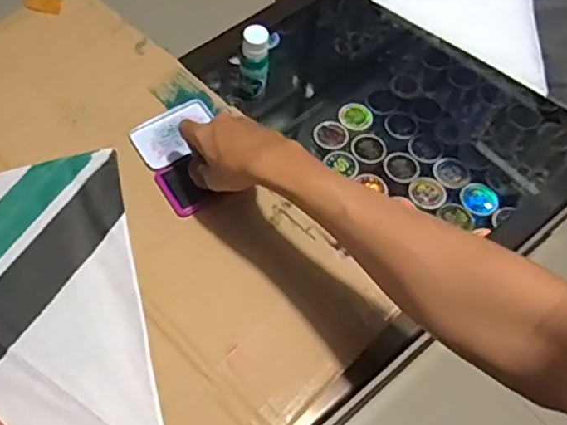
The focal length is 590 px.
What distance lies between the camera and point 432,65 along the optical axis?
42.75 inches

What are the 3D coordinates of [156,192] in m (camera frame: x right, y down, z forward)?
(-0.144, -0.022, 0.645)

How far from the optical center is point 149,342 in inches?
22.63

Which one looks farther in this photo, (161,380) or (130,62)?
(130,62)

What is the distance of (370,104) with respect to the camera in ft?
3.373

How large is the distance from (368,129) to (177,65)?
38.6 cm

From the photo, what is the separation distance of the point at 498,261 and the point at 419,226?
57 millimetres

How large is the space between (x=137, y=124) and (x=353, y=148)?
412mm

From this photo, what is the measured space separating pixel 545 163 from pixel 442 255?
706 millimetres

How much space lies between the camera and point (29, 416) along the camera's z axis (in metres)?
0.525

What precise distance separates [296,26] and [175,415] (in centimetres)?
79.0

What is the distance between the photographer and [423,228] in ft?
1.447

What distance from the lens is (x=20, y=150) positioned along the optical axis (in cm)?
66.0

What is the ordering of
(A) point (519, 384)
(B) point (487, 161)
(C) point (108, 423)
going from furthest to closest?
(B) point (487, 161)
(C) point (108, 423)
(A) point (519, 384)

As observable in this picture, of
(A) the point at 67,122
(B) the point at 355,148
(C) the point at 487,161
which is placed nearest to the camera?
(A) the point at 67,122

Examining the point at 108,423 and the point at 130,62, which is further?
the point at 130,62

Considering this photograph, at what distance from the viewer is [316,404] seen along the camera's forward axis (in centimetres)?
56.3

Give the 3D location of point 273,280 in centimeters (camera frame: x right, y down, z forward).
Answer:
(-1.4, 7.0, 61.4)

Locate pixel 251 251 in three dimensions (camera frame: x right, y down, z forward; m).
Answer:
(-0.036, 0.040, 0.624)

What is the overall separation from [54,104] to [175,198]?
21.0 centimetres

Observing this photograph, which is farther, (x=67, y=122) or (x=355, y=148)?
(x=355, y=148)

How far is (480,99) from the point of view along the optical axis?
1.064 meters

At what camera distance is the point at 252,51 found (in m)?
0.664
